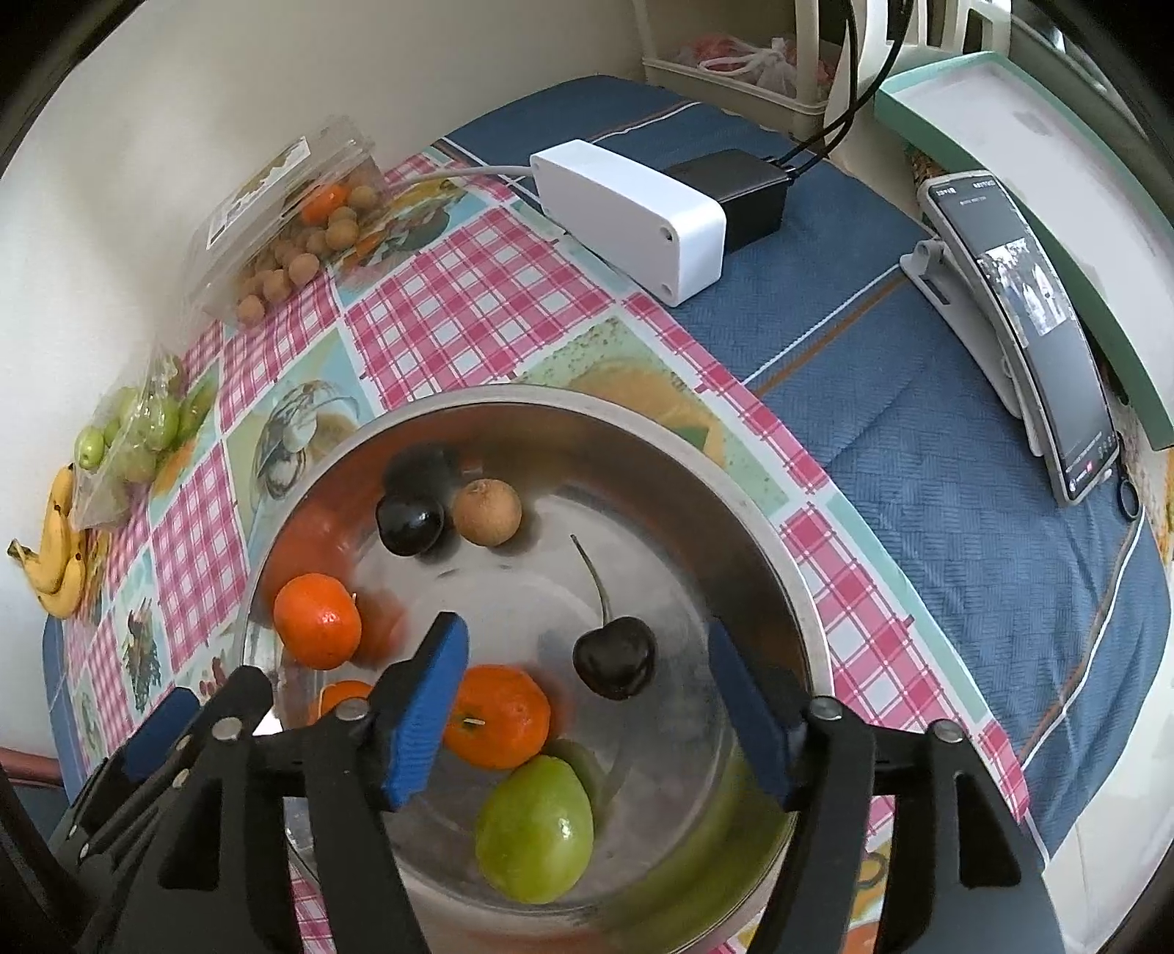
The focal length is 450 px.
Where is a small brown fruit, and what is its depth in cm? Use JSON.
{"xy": [486, 508], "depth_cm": 15.4}
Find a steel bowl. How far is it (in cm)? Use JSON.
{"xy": [690, 842], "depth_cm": 12.1}
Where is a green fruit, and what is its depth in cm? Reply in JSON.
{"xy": [536, 829], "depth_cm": 10.8}
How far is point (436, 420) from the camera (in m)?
0.16
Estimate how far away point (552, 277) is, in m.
0.21
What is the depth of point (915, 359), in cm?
15.7
